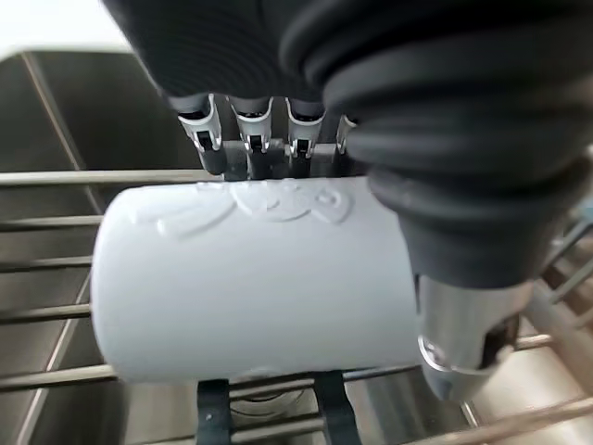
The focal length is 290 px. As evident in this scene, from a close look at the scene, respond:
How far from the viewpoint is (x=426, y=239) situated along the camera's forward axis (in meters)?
0.071

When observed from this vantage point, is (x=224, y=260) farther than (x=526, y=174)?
Yes

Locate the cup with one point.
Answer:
(251, 279)

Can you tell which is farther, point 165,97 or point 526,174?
point 165,97

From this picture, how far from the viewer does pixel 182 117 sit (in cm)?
11.5

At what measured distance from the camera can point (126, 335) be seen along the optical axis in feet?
0.300

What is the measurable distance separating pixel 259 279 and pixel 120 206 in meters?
0.057

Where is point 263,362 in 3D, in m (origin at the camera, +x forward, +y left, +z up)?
(0.098, 0.013, -0.042)

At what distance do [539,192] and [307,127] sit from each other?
100 mm

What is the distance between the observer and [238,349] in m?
0.096

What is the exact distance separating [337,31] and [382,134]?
0.021 metres

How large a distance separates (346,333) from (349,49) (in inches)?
3.06

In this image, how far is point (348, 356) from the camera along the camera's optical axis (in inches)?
3.94

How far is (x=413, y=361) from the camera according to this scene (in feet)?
0.340

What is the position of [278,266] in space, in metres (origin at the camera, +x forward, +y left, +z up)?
(0.093, 0.008, -0.009)

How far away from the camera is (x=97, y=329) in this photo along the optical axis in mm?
96

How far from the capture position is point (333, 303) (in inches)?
3.63
